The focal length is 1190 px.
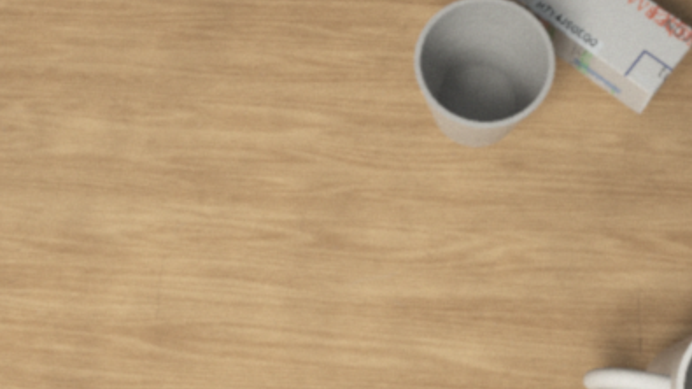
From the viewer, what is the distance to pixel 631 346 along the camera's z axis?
2.221 feet

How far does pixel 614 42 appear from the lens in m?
0.68

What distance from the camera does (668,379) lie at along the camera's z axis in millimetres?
588

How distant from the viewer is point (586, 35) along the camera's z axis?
0.68 meters

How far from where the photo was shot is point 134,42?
2.402ft

